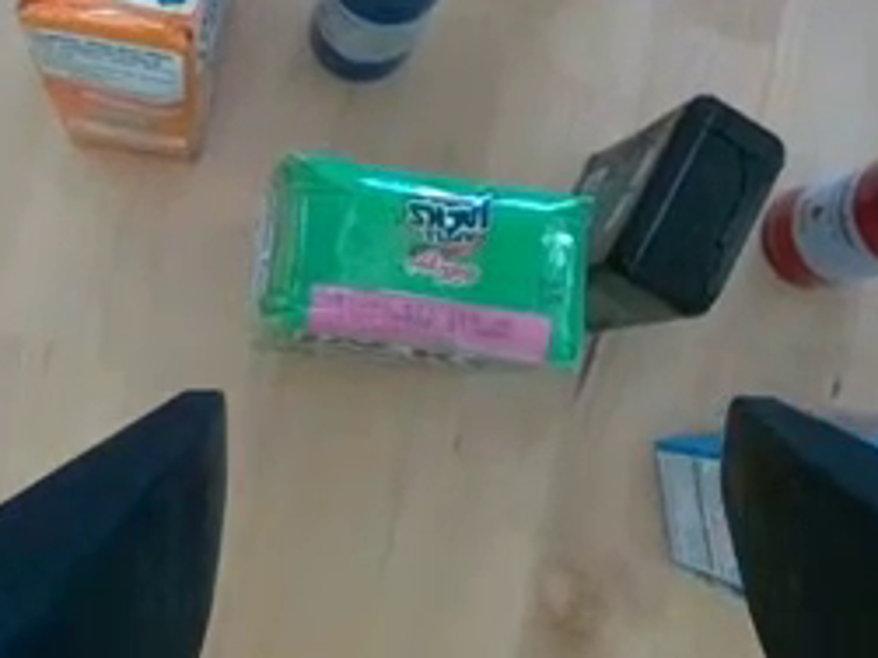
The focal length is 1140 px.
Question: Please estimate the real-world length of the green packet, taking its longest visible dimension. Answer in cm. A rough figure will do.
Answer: I make the green packet about 7 cm.

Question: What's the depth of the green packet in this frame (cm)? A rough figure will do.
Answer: 25 cm from the camera.

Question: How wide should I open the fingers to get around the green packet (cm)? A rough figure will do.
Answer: Close to 4 cm.

